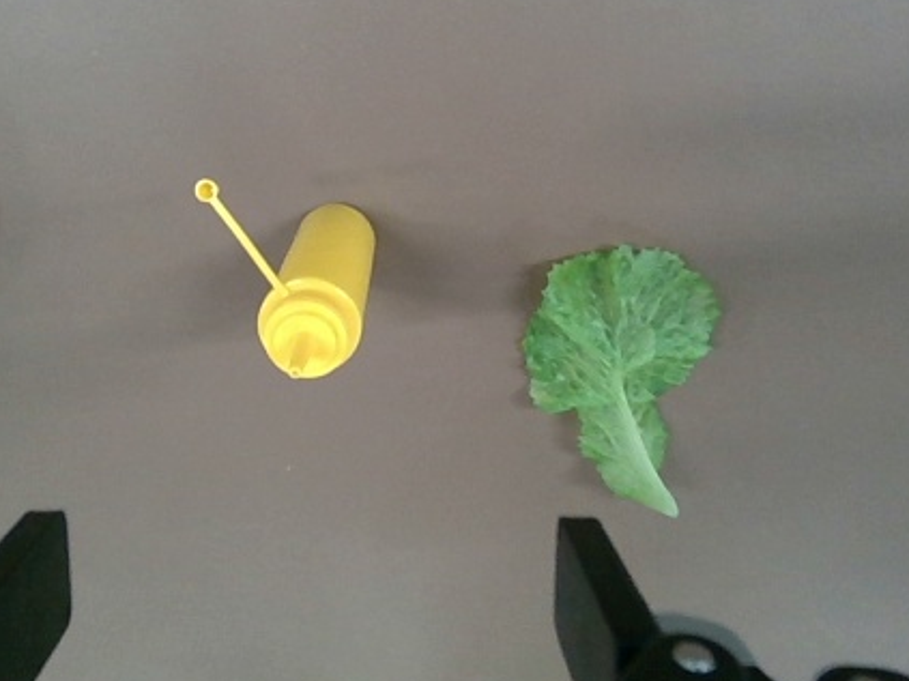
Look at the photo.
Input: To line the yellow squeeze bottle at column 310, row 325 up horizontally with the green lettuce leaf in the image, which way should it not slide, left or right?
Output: Left
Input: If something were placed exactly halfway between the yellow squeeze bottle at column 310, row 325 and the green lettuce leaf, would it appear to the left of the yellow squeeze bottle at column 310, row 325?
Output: No
